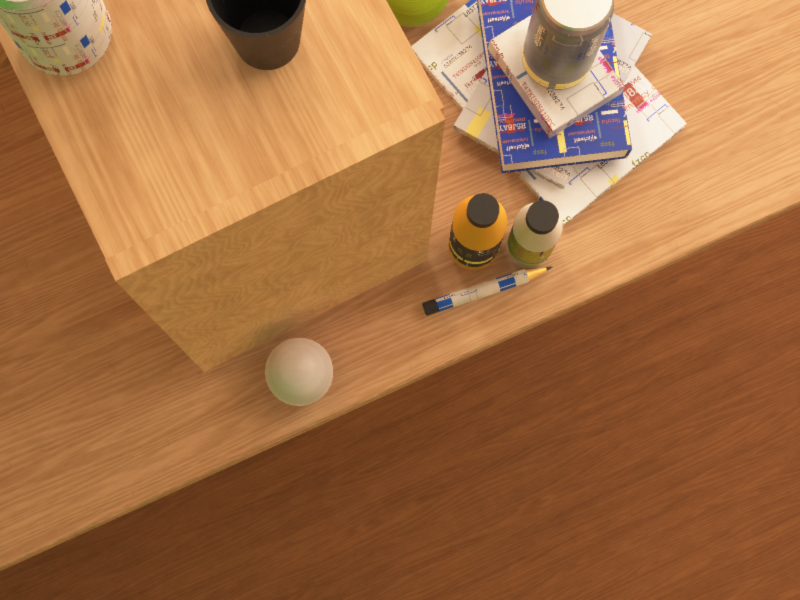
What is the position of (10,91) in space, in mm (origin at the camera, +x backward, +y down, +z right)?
(-1414, -218, -407)

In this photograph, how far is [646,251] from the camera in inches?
54.65

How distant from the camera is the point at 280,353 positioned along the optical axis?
130.5cm

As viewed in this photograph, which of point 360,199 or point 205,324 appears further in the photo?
point 205,324

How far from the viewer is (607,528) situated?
2069 mm

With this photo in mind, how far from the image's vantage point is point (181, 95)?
94.2 cm

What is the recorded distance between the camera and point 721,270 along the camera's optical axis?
2147mm

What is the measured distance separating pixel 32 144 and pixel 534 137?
0.518m

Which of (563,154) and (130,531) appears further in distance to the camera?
(130,531)

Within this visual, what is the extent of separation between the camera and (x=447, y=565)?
2.056 metres

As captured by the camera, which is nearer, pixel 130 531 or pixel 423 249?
pixel 423 249

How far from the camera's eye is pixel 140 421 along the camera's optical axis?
135.0 centimetres

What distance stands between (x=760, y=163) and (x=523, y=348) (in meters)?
0.768

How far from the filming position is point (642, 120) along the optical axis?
140.2cm

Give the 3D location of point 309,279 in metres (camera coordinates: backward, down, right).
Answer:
(-1.201, -0.018, -0.080)

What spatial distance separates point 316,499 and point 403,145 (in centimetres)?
120.4

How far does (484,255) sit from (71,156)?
49.8cm
